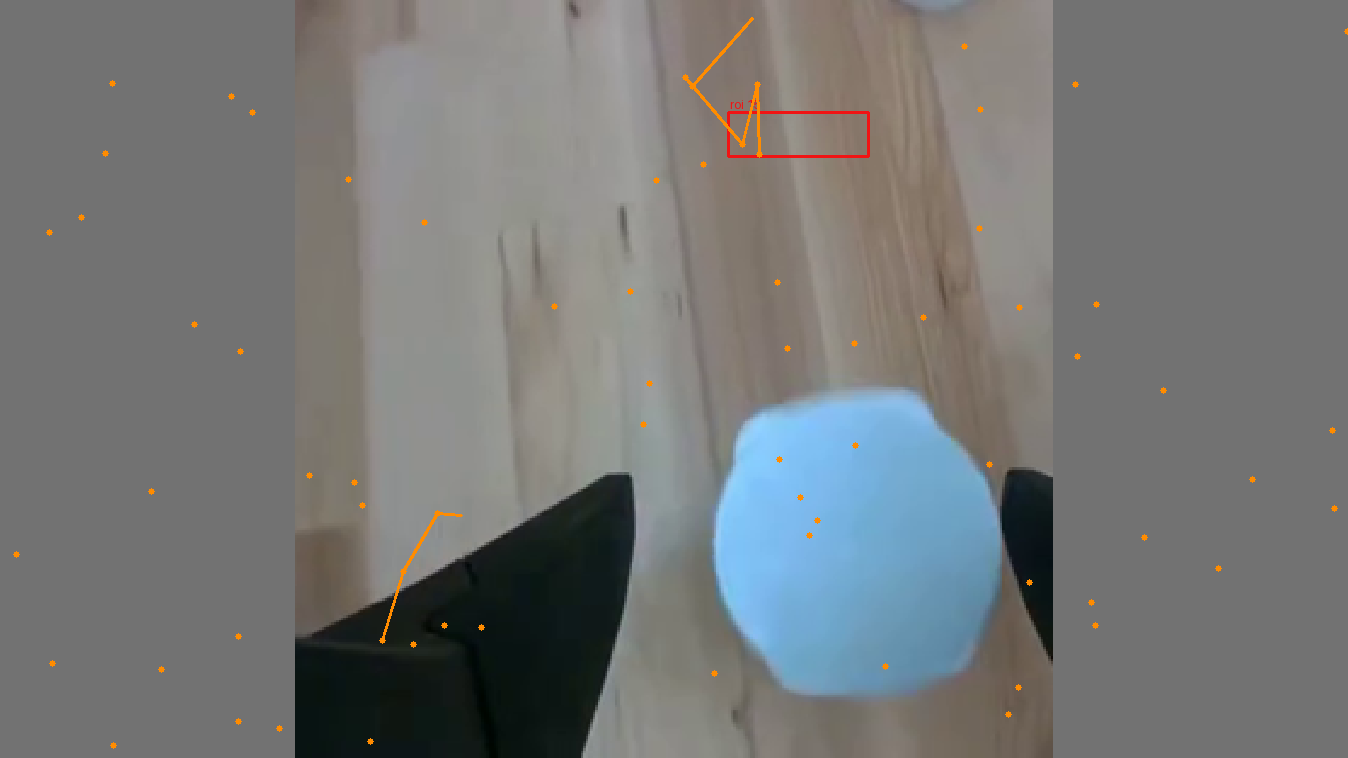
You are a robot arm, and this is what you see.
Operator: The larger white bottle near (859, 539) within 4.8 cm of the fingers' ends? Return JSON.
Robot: {"value": true}
